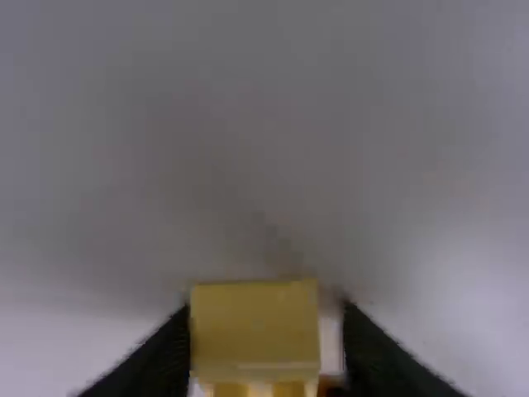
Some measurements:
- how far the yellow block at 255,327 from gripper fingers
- 1.4 centimetres
